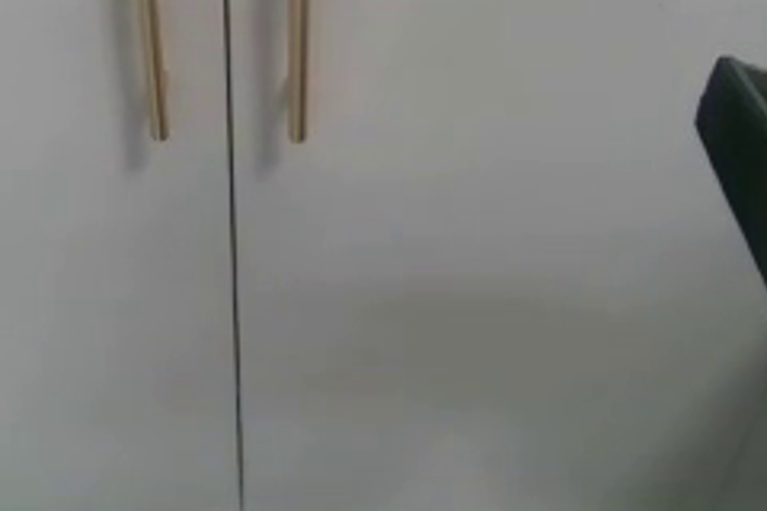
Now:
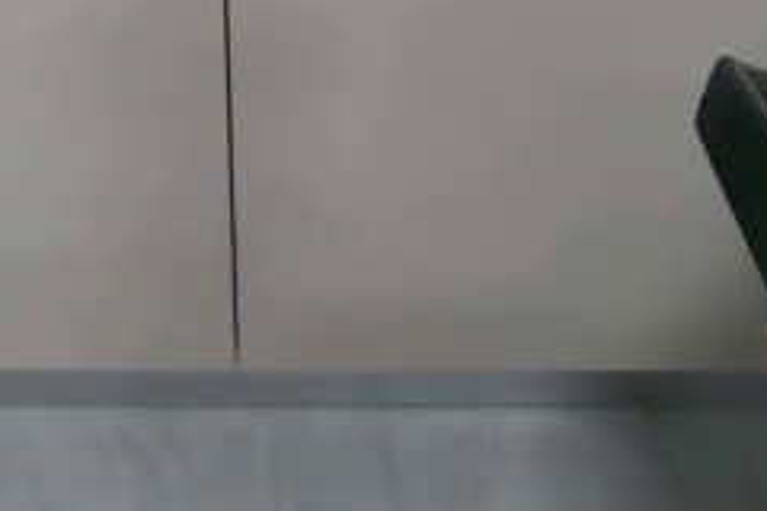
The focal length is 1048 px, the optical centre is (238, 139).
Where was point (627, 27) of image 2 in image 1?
[570, 282]
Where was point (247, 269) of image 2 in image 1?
[251, 449]
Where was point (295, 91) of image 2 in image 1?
[292, 324]
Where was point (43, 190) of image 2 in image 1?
[78, 390]
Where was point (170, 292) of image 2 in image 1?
[185, 464]
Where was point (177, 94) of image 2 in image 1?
[193, 325]
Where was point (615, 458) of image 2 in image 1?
out of view
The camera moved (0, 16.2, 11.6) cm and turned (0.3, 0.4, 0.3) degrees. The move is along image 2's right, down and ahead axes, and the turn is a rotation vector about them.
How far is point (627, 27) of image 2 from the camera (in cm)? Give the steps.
Same point in image 1: (570, 282)
Lens distortion: small
Corrected for the turn = (570, 282) rotated by (-0.3, -0.4, -0.3) degrees = (563, 286)
Disparity in y = 286 − 27 = 259 px
Pixels from centre = 286 − 139 = 147 px
Depth = (focal length × move down − pixels from centre × move ahead) / disparity = (1048 × 16.2 − 147 × 11.6) / 259 = (16977.6 − 1705.2) / 259 = 15272.4 / 259 = 59.0 cm
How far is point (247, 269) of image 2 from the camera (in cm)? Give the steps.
Same point in image 1: (251, 449)
Lens distortion: small
Corrected for the turn = (251, 449) rotated by (-0.3, -0.4, -0.3) degrees = (245, 455)
Disparity in y = 455 − 269 = 186 px
Pixels from centre = 455 − 139 = 316 px
Depth = (focal length × move down − pixels from centre × move ahead) / disparity = (1048 × 16.2 − 316 × 11.6) / 186 = (16977.6 − 3665.6) / 186 = 13312 / 186 = 71.6 cm
